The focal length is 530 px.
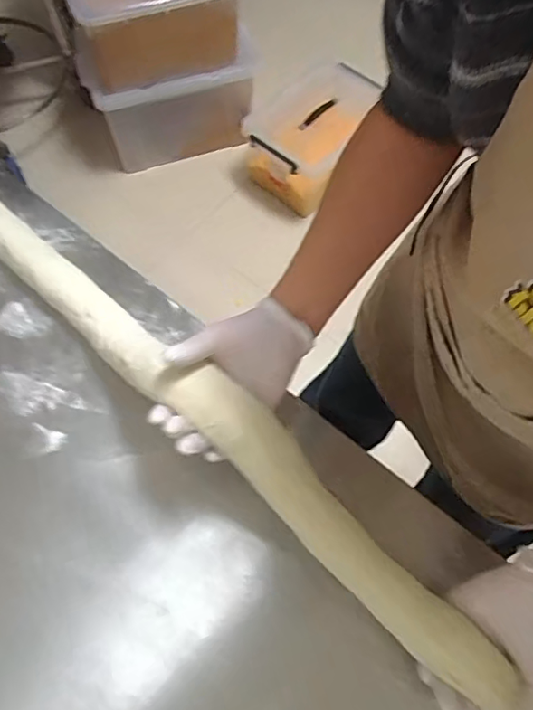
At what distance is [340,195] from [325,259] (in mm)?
55

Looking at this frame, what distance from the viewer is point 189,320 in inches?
24.16

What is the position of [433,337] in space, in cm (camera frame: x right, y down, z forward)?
(17.4, -2.0, 55.8)

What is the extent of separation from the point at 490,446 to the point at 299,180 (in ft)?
3.499

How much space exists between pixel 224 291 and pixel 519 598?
4.154 feet

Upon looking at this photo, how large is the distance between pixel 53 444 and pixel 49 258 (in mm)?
217

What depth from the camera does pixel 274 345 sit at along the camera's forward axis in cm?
46.2

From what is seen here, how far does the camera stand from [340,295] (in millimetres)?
463

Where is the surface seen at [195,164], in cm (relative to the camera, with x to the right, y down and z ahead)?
(-23.2, -62.7, 168.3)

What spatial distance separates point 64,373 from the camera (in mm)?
581

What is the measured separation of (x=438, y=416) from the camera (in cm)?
61.9

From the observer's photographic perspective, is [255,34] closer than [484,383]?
No

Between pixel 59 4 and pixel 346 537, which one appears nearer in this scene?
pixel 346 537

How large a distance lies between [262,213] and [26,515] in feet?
4.209

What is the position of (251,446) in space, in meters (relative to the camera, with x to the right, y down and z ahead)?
(-0.013, 0.075, 0.447)

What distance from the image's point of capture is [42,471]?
53.5 centimetres

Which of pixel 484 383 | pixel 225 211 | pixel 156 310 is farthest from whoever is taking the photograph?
pixel 225 211

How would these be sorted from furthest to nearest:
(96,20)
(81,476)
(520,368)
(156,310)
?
(96,20) > (156,310) > (81,476) > (520,368)

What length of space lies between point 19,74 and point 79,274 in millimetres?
1504

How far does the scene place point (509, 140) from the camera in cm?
27.4

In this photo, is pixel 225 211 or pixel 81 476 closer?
pixel 81 476

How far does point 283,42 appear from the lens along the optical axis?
1564mm

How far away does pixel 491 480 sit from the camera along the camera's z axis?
2.074ft
